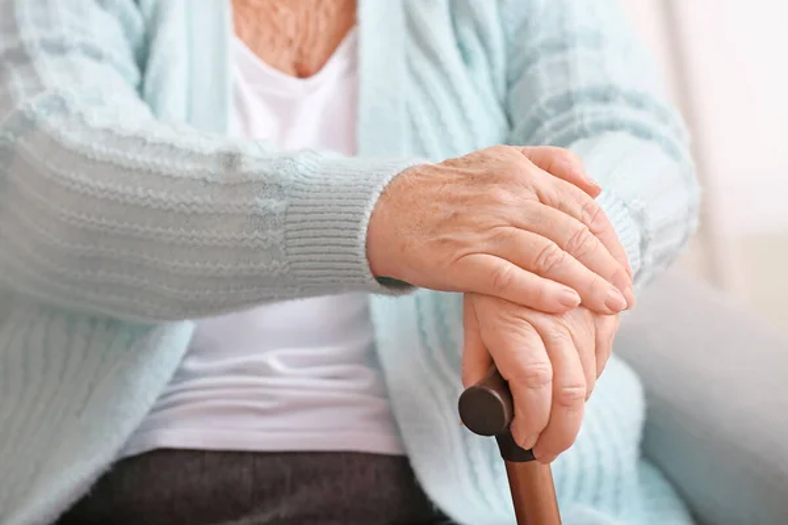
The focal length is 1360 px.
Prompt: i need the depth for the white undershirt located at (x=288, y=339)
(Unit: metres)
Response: 0.998 metres

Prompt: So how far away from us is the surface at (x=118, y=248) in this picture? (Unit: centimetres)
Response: 89.6 centimetres

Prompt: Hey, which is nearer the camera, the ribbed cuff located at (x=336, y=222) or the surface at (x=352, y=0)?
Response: the ribbed cuff located at (x=336, y=222)

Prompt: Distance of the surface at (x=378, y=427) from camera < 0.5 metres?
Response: nope

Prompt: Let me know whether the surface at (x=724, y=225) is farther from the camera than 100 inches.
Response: nope

